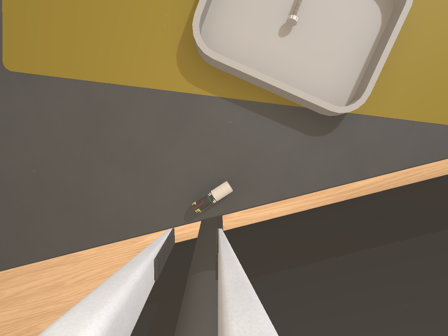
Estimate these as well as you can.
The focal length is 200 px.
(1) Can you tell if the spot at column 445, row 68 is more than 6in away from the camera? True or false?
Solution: true
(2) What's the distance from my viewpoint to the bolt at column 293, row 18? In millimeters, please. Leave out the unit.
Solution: 210
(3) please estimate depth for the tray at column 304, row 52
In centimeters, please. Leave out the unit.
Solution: 22.6
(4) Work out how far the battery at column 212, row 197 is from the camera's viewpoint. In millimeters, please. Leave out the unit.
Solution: 230
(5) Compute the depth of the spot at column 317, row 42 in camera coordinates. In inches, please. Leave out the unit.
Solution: 8.9
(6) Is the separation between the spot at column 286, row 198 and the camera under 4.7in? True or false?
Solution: false
